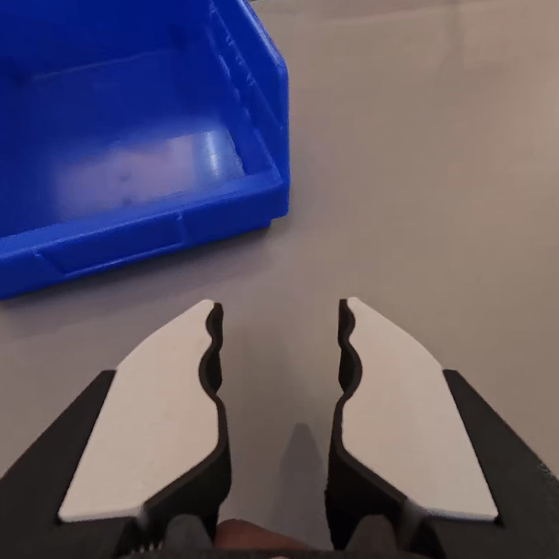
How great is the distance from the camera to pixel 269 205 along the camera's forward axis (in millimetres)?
224

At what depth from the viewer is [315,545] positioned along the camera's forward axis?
14.9 cm

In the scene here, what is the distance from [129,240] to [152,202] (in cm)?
2.5

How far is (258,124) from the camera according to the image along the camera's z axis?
23.2 cm

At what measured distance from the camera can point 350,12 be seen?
1.455 ft

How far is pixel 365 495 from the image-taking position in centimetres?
6.3

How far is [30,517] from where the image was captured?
5.6 cm

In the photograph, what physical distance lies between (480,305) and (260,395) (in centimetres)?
14.4

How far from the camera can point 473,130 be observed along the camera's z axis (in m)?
0.32

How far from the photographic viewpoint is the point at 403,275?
0.769 ft

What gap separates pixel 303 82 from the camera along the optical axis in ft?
1.21

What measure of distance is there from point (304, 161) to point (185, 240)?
0.432 ft

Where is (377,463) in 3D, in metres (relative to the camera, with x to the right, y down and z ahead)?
(0.019, 0.035, 0.064)

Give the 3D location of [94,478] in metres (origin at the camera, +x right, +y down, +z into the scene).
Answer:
(-0.034, 0.036, 0.062)

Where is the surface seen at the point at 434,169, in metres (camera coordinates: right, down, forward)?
(0.119, -0.081, 0.290)
